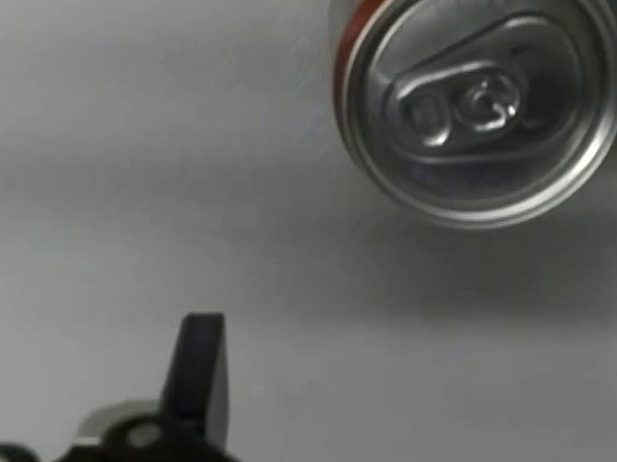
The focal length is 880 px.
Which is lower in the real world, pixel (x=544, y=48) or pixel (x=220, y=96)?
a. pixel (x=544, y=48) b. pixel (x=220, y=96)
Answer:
b
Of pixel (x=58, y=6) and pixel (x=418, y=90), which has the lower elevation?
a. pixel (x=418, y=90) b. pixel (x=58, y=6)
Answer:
b
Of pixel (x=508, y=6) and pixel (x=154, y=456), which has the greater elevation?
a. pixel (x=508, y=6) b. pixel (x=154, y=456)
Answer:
b
